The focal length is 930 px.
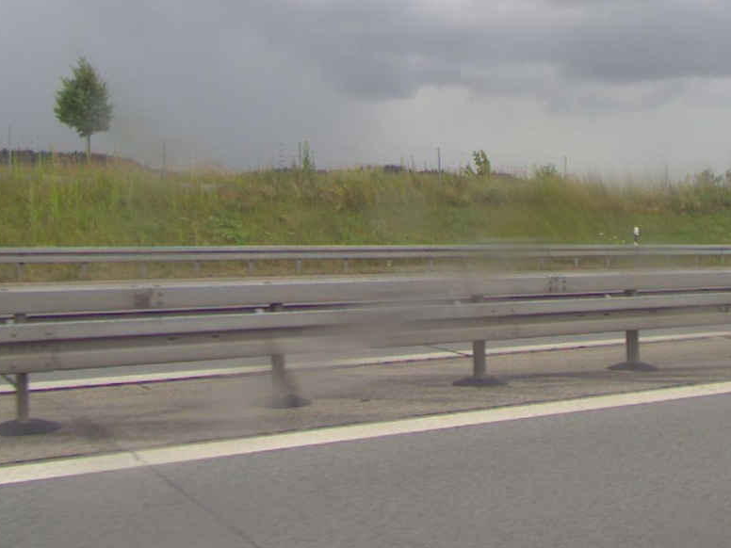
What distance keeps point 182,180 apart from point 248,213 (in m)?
2.07

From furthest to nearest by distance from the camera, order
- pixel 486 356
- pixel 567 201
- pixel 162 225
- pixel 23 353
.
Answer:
pixel 567 201 > pixel 162 225 > pixel 486 356 > pixel 23 353

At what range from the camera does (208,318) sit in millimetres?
6736

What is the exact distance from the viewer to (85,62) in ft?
98.6

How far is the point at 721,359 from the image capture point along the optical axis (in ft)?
31.6

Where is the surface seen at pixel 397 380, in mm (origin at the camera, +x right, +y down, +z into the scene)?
(272, 898, 8267)

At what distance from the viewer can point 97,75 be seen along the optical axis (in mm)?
30039

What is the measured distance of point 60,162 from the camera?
24.0 m

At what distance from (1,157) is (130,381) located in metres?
17.3

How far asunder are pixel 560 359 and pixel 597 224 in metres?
22.5

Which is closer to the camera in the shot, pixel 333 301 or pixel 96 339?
pixel 96 339

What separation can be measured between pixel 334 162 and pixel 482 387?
21.3 m

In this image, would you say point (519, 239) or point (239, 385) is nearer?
point (239, 385)

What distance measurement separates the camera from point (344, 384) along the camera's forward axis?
810 centimetres

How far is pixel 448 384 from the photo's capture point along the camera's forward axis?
7.96 m

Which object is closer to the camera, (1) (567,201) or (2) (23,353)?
(2) (23,353)

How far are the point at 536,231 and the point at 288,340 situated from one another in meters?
22.6

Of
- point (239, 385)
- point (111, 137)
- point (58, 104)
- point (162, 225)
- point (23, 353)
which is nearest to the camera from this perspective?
point (23, 353)

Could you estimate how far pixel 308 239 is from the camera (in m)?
23.0

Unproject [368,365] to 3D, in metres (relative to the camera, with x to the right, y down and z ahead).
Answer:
(0.03, 0.89, 9.52)

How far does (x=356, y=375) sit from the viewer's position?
879cm

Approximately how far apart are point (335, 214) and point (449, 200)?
4608mm

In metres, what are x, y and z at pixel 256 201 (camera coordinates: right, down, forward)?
(-3.06, -1.96, 25.82)
